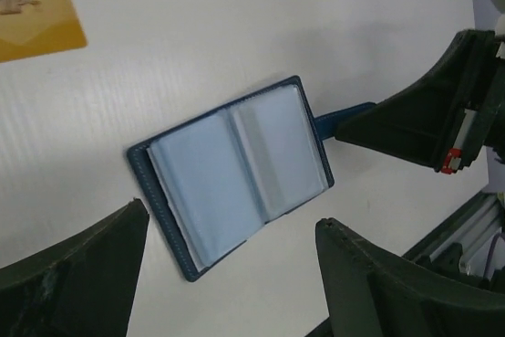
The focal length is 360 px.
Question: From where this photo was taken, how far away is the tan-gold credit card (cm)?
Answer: 18.6 cm.

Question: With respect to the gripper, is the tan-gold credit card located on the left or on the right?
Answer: Left.

